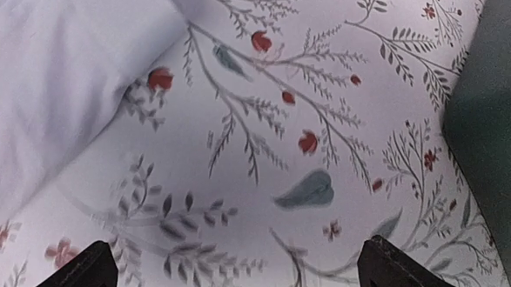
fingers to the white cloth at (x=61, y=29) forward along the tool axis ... 6 cm.
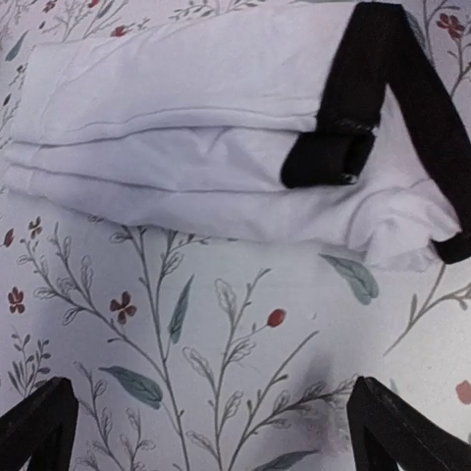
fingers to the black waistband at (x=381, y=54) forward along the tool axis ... 6 cm.
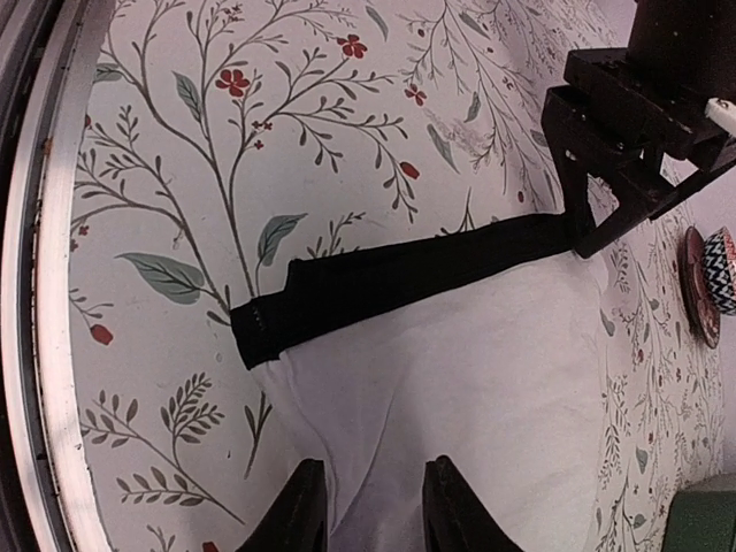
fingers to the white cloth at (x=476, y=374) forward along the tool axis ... 7 cm.
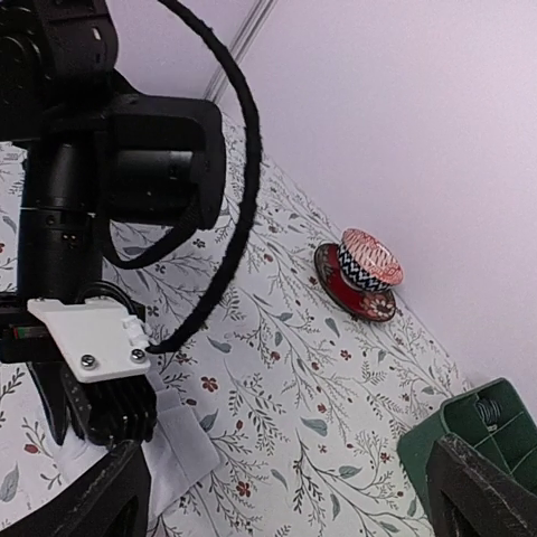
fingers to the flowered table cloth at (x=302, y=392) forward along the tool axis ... 24 cm.
